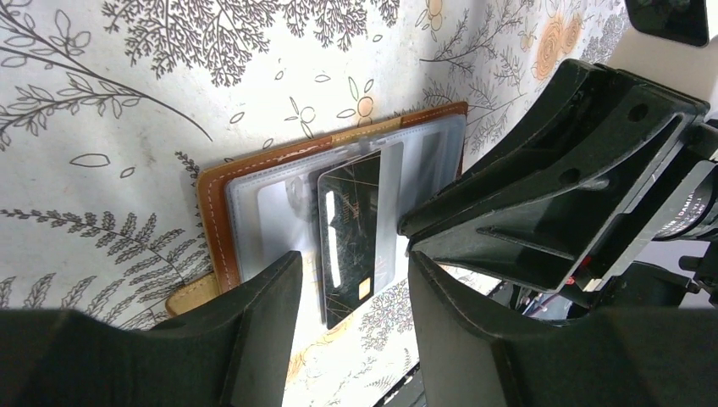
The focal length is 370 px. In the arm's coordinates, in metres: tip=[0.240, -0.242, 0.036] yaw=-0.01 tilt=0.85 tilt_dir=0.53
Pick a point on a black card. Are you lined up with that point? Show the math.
Black card: pixel (347, 188)
Where the gripper would land, going straight down: (328, 237)
Offset right in the picture ≈ 0.009 m
Offset up in the picture ≈ 0.021 m
Picture right, in the arm's axes = (cos(yaw), sin(yaw)) = (cos(-0.01), sin(-0.01)) = (1.000, -0.010)
Picture up, in the arm's axes = (-sin(yaw), cos(yaw)) = (0.010, 1.000)
Move = offset right × picture right + offset up × picture up = 0.009 × (1.000, -0.010) + 0.021 × (0.010, 1.000) = (0.009, 0.021) m
Target = tip + move = (0.240, -0.242) + (0.009, 0.021) = (0.249, -0.221) m
Length of the move = √(0.009² + 0.021²) = 0.023 m
Lined up (within 0.02 m)? 0.023 ≥ 0.02, so no
